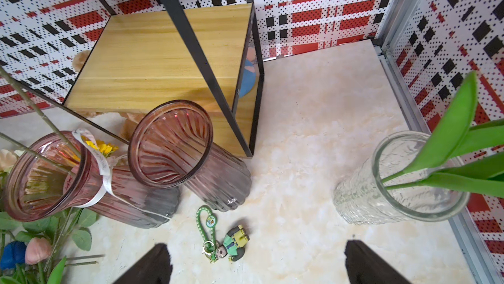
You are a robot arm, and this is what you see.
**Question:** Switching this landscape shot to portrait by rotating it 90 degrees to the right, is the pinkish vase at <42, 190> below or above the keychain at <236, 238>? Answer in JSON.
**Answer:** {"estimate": "above"}

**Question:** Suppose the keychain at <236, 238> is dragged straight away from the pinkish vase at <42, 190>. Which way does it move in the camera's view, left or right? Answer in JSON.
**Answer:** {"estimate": "right"}

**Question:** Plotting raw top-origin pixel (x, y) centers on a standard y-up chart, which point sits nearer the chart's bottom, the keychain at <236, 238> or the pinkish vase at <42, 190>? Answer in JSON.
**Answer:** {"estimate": "the pinkish vase"}

